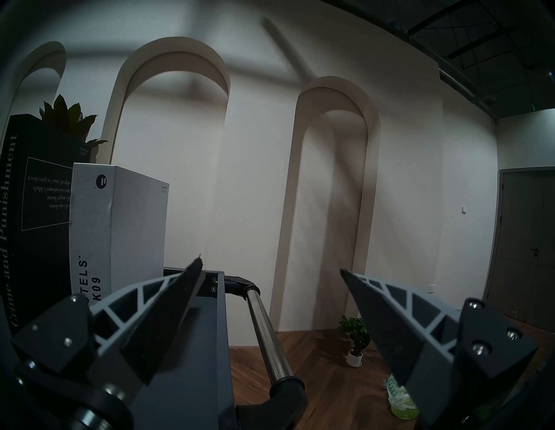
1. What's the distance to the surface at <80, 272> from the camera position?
approx. 0.18 m
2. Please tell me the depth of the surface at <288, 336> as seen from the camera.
approx. 1.73 m
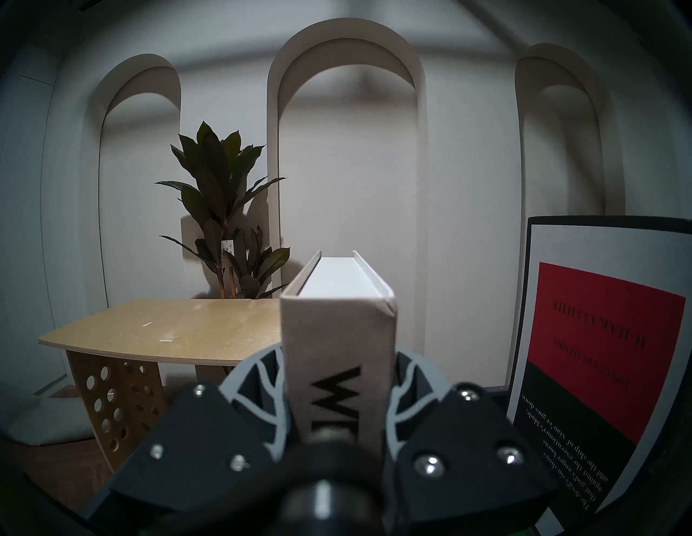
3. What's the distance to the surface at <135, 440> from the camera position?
approx. 1.04 m
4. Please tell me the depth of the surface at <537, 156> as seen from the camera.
approx. 1.44 m
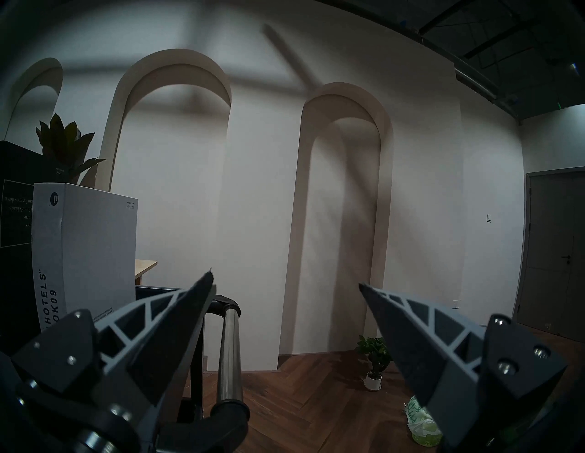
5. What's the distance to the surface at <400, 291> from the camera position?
approx. 1.80 m
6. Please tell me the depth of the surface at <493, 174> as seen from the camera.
approx. 2.51 m
